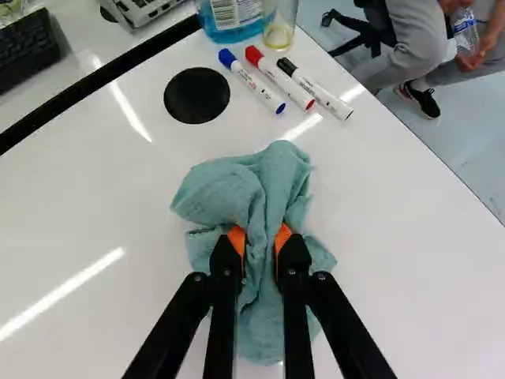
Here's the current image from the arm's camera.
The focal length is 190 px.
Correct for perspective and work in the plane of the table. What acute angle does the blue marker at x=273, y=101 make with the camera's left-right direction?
approximately 48°
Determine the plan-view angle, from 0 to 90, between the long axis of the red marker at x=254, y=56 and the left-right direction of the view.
approximately 47°
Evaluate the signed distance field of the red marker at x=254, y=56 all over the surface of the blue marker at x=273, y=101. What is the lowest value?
approximately 1 centimetre
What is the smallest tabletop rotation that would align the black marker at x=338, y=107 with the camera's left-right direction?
approximately 42°
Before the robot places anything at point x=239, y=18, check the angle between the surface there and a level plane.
approximately 89°
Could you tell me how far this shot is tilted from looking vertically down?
approximately 15°
